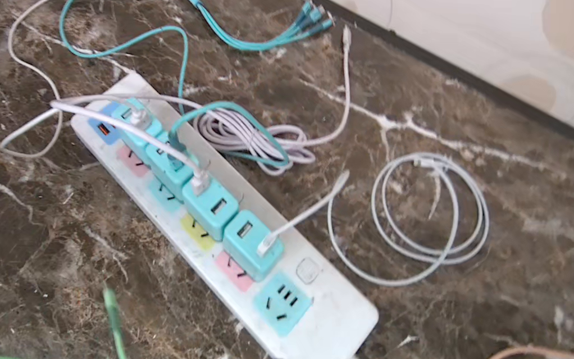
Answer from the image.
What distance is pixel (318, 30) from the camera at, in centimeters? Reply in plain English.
Pixel (318, 30) appears at a camera distance of 43.5 centimeters.

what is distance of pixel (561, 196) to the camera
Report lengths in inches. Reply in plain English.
From the viewpoint of this photo, pixel (561, 196) is 15.9 inches away.

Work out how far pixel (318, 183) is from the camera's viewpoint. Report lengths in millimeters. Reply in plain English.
Along the camera's viewing axis, pixel (318, 183) is 368 millimeters out.

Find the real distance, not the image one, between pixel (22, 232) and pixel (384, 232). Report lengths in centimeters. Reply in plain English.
The 3D distance between pixel (22, 232) and pixel (384, 232) comes to 32.1 centimeters.

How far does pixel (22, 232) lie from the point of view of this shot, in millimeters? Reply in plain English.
Pixel (22, 232) has a depth from the camera of 307 millimeters.

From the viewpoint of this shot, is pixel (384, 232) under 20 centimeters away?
no

